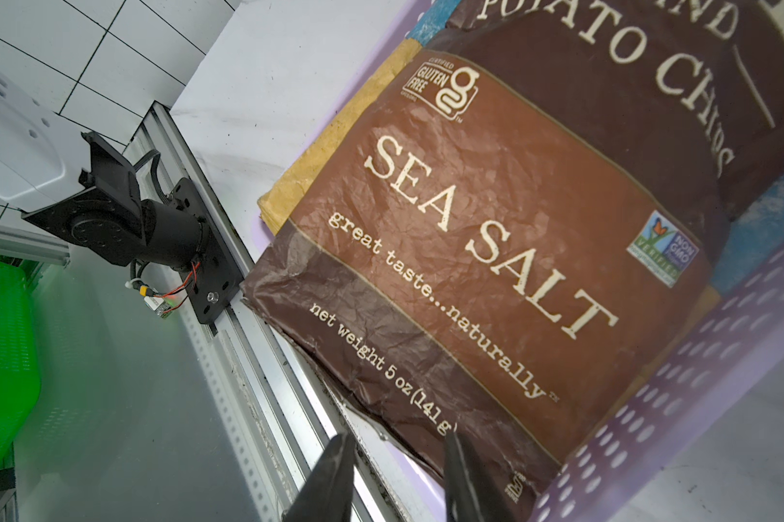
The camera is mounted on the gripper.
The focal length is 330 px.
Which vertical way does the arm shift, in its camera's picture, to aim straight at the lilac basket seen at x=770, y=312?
Shift up.
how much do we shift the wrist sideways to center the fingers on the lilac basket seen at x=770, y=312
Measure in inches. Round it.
About 6 in to the right.
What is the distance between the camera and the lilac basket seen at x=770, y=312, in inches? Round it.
Close to 5 in.
